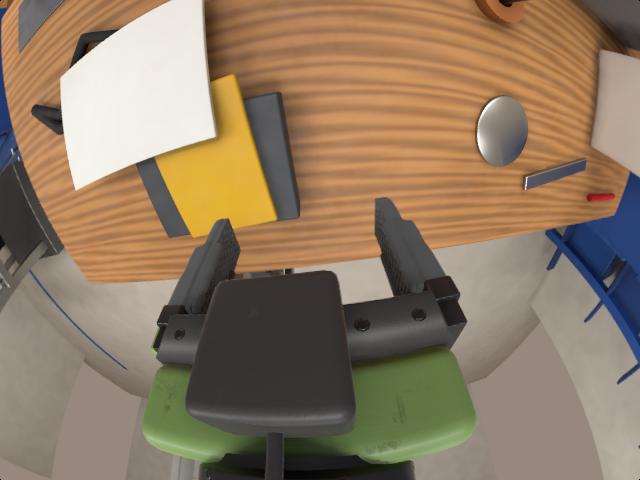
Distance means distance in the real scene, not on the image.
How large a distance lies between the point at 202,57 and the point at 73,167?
271 mm

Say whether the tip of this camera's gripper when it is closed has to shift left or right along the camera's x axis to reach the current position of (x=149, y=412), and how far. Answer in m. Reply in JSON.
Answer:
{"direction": "left", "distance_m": 0.038}

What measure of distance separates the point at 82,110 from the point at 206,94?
22.2 centimetres

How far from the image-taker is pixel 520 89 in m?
0.24

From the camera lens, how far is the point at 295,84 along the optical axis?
0.851 ft

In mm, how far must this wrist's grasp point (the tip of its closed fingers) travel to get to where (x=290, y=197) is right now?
160

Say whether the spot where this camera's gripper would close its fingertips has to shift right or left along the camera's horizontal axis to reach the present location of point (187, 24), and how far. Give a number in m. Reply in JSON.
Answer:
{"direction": "left", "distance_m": 0.137}

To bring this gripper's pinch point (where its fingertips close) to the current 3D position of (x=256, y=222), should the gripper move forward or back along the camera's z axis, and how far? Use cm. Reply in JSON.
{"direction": "forward", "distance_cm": 15.9}

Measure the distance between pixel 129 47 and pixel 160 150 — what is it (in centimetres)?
15.7

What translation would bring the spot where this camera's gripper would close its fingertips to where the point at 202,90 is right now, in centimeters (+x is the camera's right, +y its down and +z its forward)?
(-11.4, -14.9, 4.3)

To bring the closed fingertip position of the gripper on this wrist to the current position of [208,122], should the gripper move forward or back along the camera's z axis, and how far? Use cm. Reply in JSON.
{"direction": "forward", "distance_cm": 5.9}

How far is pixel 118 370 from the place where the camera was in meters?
3.23

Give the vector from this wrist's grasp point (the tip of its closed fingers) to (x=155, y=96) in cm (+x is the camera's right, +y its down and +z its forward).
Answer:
(-17.8, -15.5, 3.9)

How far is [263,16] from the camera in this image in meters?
0.20

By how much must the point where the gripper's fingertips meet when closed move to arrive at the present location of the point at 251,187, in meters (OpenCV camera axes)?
(-0.074, -0.055, 0.128)

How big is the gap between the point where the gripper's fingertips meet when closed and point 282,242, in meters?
0.26

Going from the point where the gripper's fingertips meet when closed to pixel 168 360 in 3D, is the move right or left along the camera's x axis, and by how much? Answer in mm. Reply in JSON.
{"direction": "left", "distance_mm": 38}

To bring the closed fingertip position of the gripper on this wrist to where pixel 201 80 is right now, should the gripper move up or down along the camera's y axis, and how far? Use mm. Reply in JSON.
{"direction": "up", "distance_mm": 160}

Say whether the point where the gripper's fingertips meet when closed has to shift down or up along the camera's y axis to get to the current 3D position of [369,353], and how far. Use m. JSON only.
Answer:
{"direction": "down", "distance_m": 0.040}

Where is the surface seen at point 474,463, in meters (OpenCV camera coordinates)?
(3.319, 4.802, 2.759)
